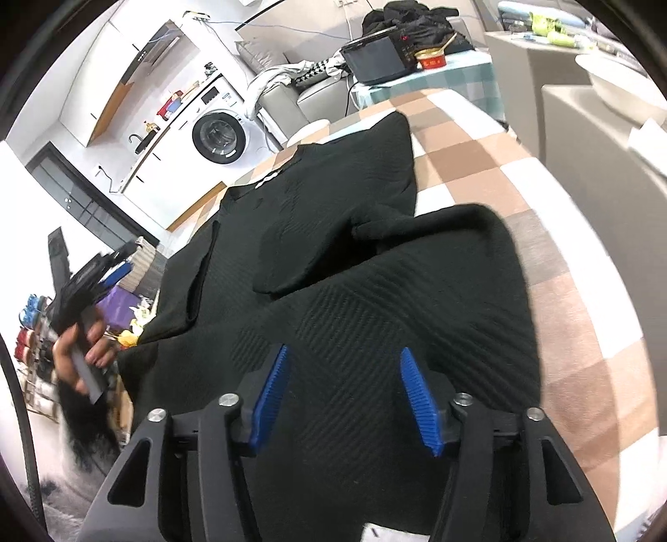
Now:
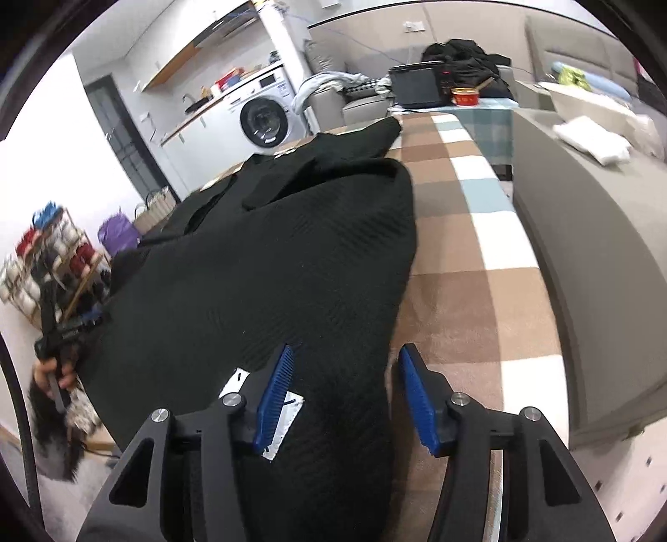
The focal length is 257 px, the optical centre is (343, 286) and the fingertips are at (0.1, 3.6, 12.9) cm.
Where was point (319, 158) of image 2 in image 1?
[359, 215]
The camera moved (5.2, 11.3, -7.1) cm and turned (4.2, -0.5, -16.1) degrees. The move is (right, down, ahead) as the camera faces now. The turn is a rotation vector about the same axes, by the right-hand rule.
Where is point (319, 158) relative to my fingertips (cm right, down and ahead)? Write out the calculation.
Match in image 1: (359, 215)
Lens distortion: too large to triangulate
Depth by eye ≈ 27.0 cm
Right of the camera ≈ -2.7 cm
Down from the camera ≈ -14.8 cm
From the fingertips = (right, down, depth) - fingertips = (-2.7, -14.8, 27.0) - (0.1, 3.6, 12.9) = (-2.8, -18.4, 14.1) cm
Between the fingers? no
